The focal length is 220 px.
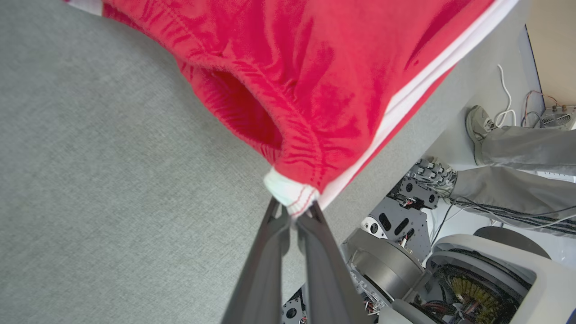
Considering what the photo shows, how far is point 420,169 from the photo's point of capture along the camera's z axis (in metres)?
0.594

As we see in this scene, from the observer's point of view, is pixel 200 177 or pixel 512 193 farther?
pixel 512 193

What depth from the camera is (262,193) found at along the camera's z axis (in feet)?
0.629

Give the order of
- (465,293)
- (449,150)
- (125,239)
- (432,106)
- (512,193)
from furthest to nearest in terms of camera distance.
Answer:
(449,150) > (512,193) > (465,293) > (432,106) > (125,239)

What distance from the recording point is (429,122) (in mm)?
265

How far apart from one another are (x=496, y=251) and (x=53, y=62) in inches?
19.41

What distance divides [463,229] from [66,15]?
1102 mm

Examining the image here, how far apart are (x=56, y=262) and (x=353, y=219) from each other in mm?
259

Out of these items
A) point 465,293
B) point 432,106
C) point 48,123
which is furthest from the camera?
point 465,293

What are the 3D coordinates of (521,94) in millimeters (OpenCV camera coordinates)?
(926, -308, 826)

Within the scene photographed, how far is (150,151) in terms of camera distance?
154 mm

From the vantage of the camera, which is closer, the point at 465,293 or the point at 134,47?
the point at 134,47

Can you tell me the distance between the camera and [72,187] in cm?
14.1

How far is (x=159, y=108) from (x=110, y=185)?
0.209ft

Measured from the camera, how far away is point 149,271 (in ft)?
0.555

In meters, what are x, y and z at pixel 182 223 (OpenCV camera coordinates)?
(-0.084, 0.041, 0.171)

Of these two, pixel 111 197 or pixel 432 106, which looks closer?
pixel 111 197

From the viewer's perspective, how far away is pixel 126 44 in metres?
0.138

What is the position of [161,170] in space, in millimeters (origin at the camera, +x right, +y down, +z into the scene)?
(-93, -1, 158)

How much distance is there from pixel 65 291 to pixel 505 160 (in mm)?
987

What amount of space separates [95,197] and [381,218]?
54.1cm

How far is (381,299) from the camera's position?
0.437m

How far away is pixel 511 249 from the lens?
279 millimetres
